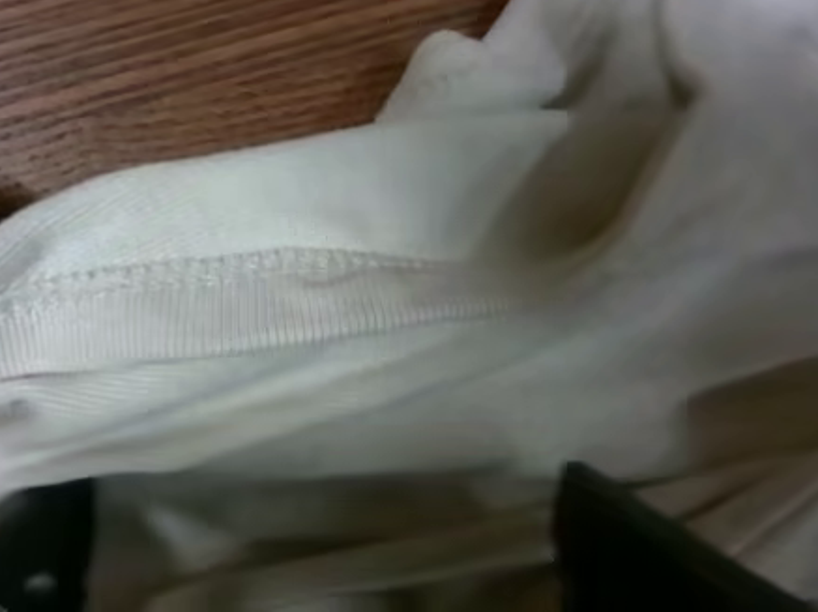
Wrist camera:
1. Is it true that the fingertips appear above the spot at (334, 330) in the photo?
No.
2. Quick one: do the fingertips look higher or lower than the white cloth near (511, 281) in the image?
Lower.
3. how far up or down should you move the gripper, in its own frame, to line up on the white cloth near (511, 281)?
2.7 cm up.
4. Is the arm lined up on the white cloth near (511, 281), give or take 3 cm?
No.
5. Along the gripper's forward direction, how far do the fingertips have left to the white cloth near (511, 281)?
1.9 cm forward.
